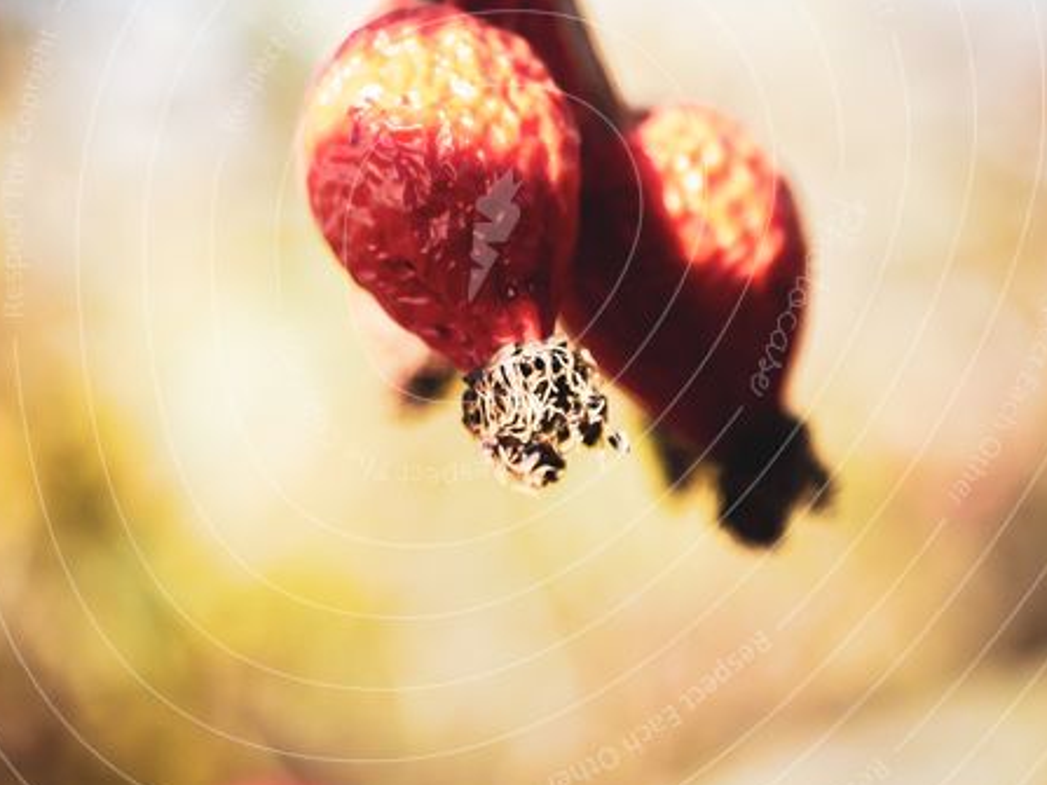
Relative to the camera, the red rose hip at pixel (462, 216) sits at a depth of 0.08 meters.
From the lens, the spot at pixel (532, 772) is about 0.10 meters away.
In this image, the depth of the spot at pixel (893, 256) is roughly 0.10 meters.
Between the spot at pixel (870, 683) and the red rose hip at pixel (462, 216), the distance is 0.03 meters.
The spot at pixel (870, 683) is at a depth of 0.10 meters.
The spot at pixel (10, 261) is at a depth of 0.10 meters.
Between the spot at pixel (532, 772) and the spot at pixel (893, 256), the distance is 0.03 meters.
